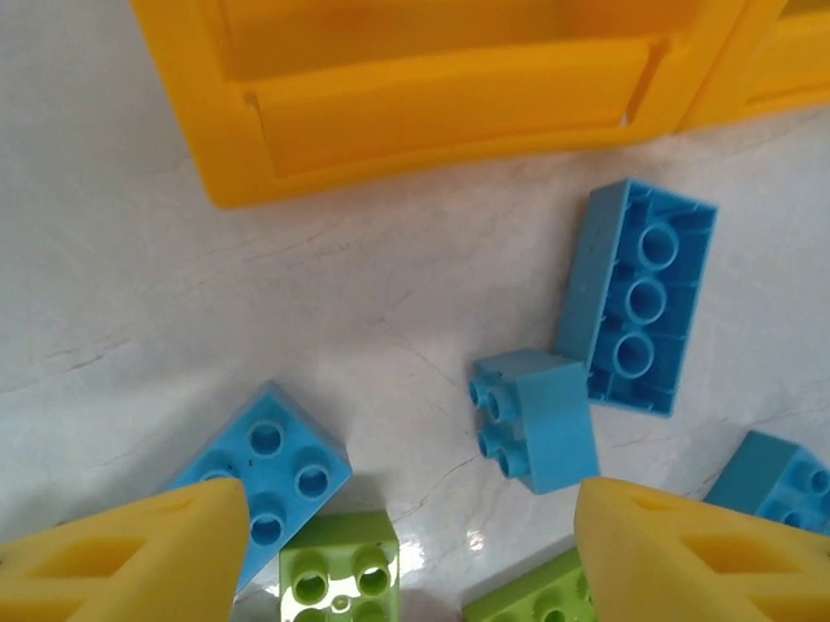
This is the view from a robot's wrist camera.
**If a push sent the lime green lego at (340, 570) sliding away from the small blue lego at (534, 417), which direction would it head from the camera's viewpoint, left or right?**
Left.

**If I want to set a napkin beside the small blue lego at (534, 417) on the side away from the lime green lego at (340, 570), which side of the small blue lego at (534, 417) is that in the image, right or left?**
Right.

